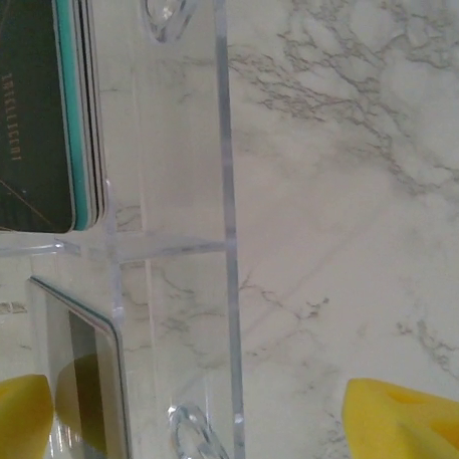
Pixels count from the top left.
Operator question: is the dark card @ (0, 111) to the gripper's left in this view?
Yes
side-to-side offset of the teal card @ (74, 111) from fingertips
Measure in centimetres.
left by 1.8
